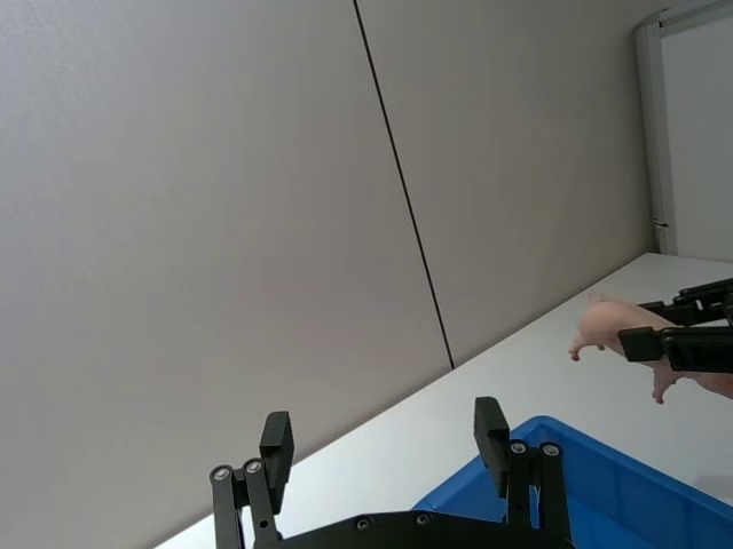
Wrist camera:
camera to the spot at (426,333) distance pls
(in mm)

598 millimeters

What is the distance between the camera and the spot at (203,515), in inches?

19.5 inches

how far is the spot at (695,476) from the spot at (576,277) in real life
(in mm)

382 millimeters

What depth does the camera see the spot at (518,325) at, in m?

0.672 meters

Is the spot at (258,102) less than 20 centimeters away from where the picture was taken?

Nope

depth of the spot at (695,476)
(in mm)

369 millimeters

